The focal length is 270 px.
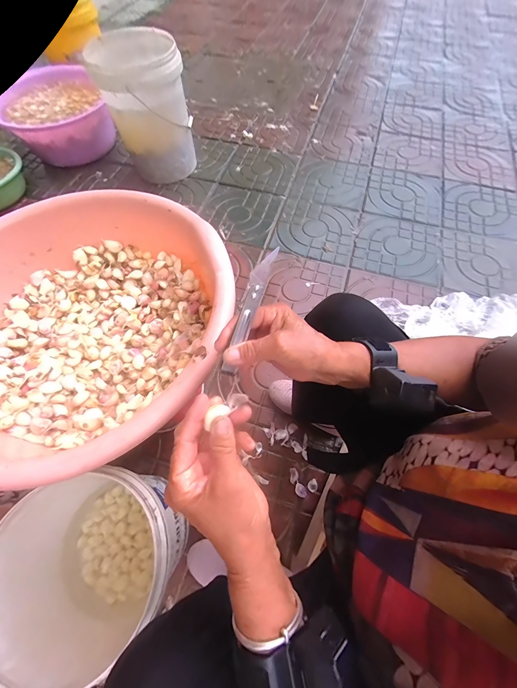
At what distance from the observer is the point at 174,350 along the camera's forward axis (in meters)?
0.47

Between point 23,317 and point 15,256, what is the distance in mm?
113

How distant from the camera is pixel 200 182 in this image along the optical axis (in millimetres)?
1153

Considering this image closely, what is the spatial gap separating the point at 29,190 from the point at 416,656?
1.65 m

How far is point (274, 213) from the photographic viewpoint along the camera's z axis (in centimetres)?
108.3

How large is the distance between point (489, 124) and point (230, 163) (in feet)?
4.60

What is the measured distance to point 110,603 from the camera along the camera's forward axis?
0.51 m

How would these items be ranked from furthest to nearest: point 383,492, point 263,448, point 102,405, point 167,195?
point 167,195 > point 263,448 > point 102,405 > point 383,492

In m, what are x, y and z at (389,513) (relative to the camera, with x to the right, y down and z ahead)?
(0.127, 0.164, 0.256)

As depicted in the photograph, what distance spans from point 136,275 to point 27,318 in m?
0.20

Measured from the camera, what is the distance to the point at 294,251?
97.9 cm

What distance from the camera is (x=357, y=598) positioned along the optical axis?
0.755 feet

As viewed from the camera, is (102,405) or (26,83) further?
(26,83)

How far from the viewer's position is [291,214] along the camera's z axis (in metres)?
1.07

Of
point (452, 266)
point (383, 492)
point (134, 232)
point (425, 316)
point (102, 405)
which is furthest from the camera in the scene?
point (452, 266)

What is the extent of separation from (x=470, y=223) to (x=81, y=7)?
190.8cm

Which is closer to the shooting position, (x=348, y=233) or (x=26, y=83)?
(x=348, y=233)

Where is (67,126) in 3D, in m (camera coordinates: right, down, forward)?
(-0.754, -0.861, 1.047)

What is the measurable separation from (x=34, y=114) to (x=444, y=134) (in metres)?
1.82

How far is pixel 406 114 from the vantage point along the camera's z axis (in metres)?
1.39

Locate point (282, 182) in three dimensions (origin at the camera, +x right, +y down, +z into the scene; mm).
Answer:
(103, -709, 1161)

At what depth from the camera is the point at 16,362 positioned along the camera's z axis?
0.45 meters
